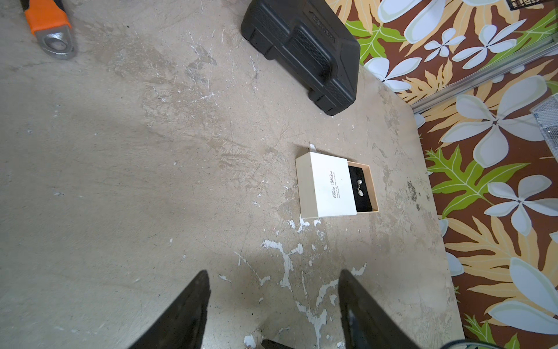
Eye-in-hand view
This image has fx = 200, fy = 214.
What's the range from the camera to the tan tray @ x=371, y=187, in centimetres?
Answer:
Around 38.5 centimetres
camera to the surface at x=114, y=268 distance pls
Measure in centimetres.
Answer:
Around 16.8 centimetres
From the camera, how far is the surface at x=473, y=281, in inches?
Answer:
Around 22.7 inches
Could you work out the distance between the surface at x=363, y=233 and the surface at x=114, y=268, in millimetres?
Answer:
Around 375 millimetres
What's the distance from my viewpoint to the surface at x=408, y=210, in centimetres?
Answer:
Around 51.2 centimetres
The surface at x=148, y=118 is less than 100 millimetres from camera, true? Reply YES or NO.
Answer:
NO
